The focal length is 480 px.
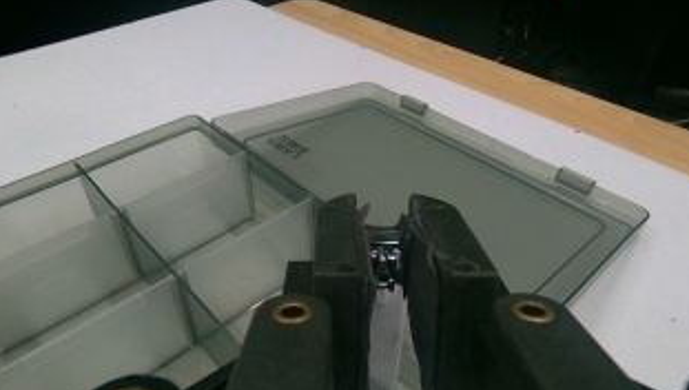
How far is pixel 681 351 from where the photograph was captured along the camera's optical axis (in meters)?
0.19

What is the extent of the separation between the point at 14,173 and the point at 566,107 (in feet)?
1.30

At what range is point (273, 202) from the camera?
0.23 metres

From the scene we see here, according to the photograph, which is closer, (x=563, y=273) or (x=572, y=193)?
(x=563, y=273)

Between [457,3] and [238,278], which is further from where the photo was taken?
[457,3]

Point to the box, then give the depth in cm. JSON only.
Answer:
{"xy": [38, 295], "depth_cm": 18.7}

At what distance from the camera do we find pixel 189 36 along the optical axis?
44.9 centimetres

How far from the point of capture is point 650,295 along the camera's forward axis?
0.22 meters

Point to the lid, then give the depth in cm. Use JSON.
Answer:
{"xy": [426, 173], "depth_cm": 28.3}

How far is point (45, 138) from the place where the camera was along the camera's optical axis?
0.31 m

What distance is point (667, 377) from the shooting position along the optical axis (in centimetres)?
18.5

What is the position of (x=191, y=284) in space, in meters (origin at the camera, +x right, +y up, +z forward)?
(-0.056, -0.033, 0.176)

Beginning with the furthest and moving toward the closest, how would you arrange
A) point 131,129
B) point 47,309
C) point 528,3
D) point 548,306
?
point 528,3, point 131,129, point 47,309, point 548,306

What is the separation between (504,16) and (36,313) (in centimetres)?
151.1

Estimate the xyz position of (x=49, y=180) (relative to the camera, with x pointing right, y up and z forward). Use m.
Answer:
(-0.134, 0.007, 0.217)

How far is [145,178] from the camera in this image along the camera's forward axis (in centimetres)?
24.5

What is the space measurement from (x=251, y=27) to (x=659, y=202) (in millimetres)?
371

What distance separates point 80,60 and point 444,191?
0.33 m

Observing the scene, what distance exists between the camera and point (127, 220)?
19.1 cm
